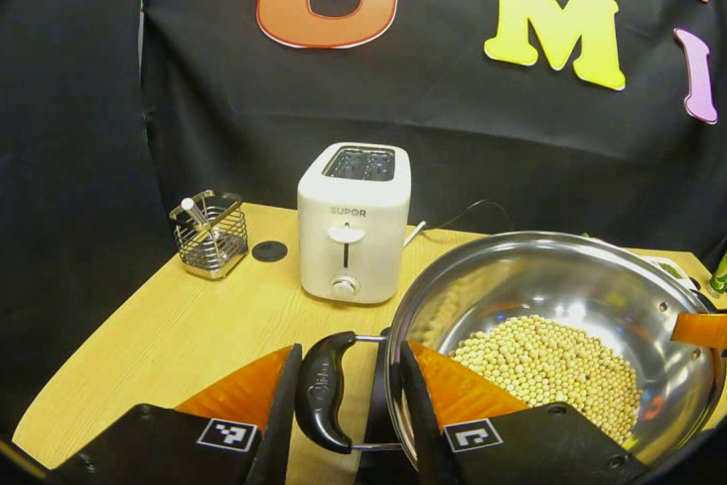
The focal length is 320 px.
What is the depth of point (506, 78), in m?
0.52
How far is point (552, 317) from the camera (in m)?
0.24
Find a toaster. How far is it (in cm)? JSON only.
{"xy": [355, 222], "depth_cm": 31.9}
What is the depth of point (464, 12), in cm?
47.0
